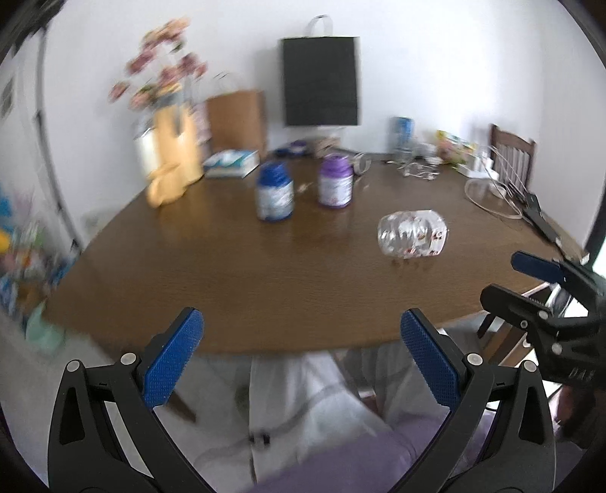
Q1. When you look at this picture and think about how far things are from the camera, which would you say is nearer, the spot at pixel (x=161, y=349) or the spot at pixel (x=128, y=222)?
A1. the spot at pixel (x=161, y=349)

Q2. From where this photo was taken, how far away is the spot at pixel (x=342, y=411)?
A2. 27 centimetres

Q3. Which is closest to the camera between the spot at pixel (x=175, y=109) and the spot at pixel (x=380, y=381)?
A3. the spot at pixel (x=380, y=381)

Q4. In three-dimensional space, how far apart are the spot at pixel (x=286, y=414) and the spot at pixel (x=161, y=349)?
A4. 27 centimetres

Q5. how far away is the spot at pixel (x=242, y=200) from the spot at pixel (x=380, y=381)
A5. 48 centimetres

